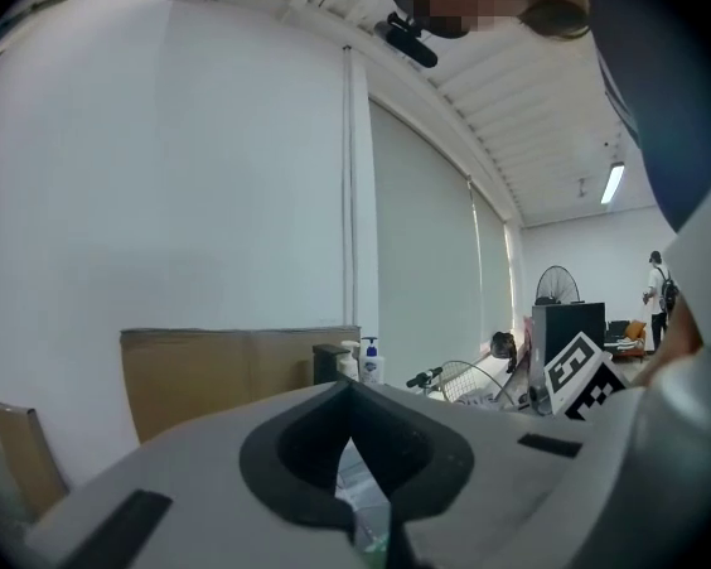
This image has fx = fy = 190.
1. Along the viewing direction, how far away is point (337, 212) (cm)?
60.7cm
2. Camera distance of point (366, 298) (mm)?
609mm
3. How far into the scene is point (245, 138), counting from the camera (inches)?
17.1in
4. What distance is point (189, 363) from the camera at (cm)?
30.8cm
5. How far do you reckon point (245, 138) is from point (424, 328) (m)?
1.313m
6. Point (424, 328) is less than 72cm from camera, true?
no
